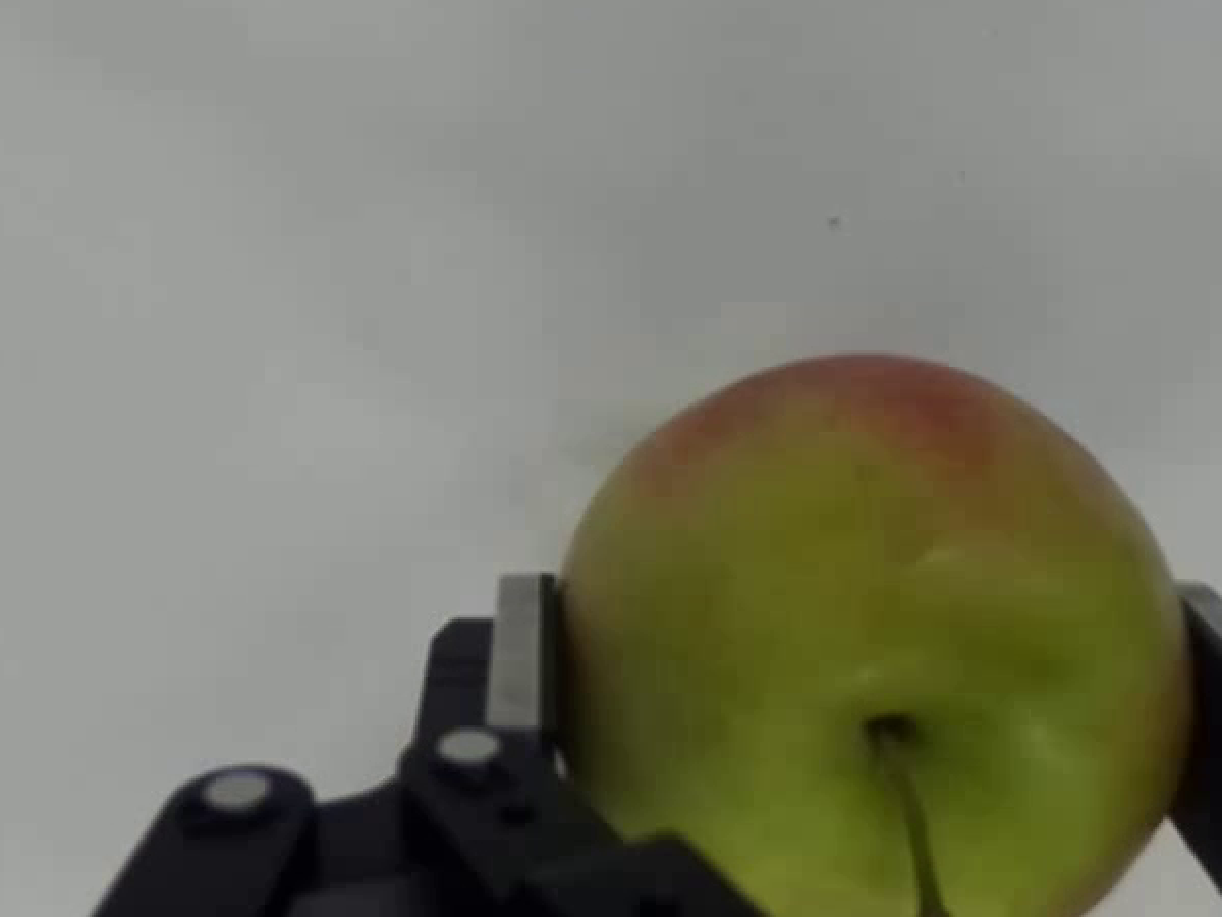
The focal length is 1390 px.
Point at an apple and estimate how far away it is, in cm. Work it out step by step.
Location: (854, 565)
Edges: (607, 479), (1154, 829)
Size in the image = sqrt((1154 - 607)^2 + (829 - 479)^2) = 649 px
True size ≈ 6.7 cm
Depth = focal length * true size / size in the image = 1390 * 6.7 / 649 = 14.3 cm
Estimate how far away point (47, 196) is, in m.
0.181
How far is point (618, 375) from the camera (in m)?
0.191
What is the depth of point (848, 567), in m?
0.135
